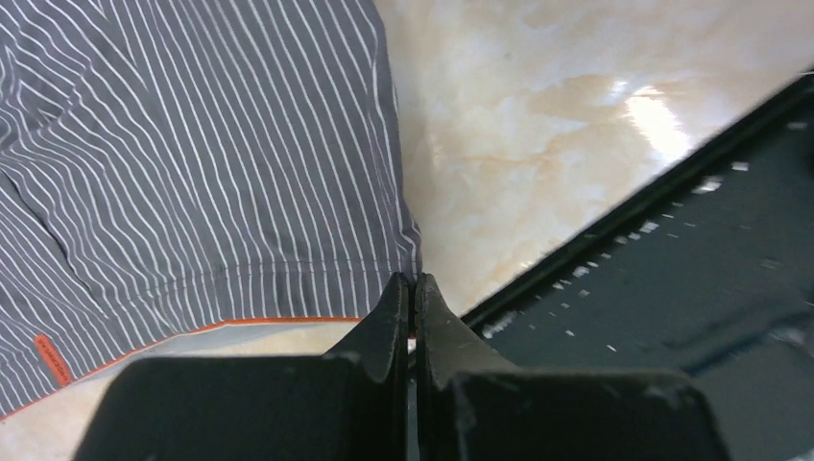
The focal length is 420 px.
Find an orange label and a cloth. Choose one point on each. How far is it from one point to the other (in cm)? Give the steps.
Orange label: at (49, 354), depth ≈ 22.7 cm
Cloth: at (204, 210), depth ≈ 18.9 cm
Offset across the image ≈ 13.1 cm
Depth offset = 22.7 - 18.9 = 3.8 cm
Straight-line distance = √(offset across the image² + depth offset²) = √(13.1² + 3.8²) = 13.6 cm
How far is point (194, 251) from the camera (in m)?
0.196
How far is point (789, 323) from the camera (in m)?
0.153
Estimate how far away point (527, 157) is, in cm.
15.9
